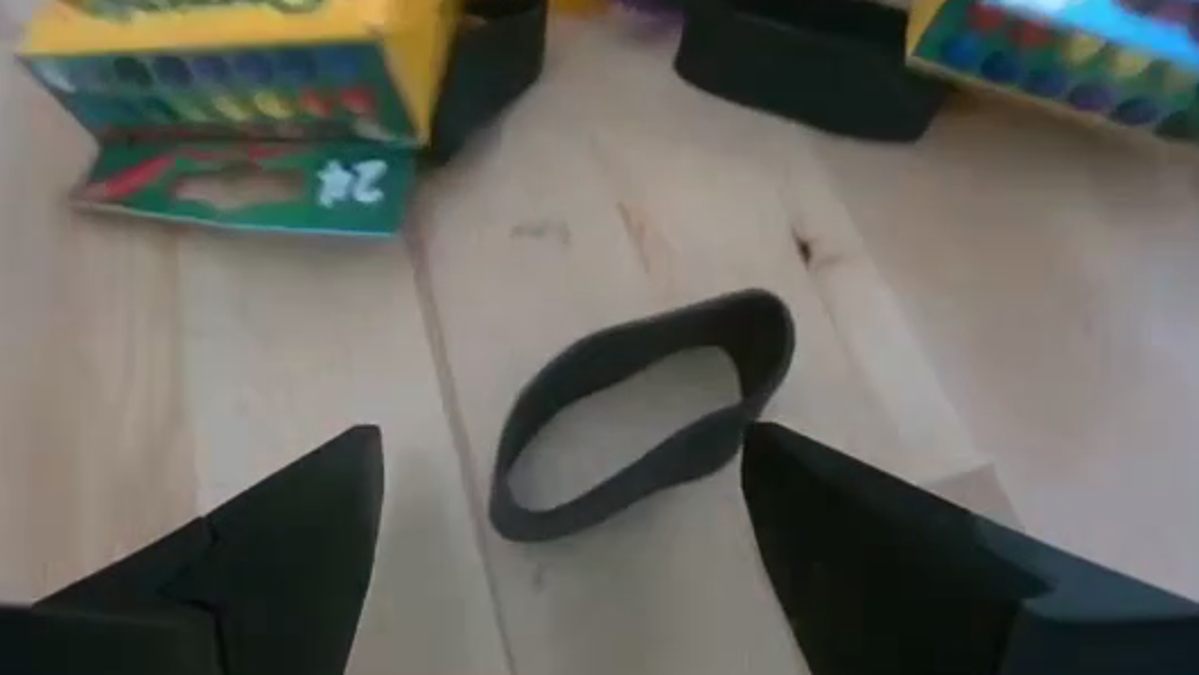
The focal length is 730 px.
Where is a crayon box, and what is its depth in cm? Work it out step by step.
Pixel: (242, 14)
Edge pixels: (21, 59), (438, 73)
Apparent size = sqrt((438 - 21)^2 + (73 - 59)^2) = 417 px
Physical size: about 7.5 cm
Distance = focal length * physical size / apparent size = 730 * 7.5 / 417 = 13.1 cm
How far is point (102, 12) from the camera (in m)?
0.129
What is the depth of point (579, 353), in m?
0.130
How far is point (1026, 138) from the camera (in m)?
0.162
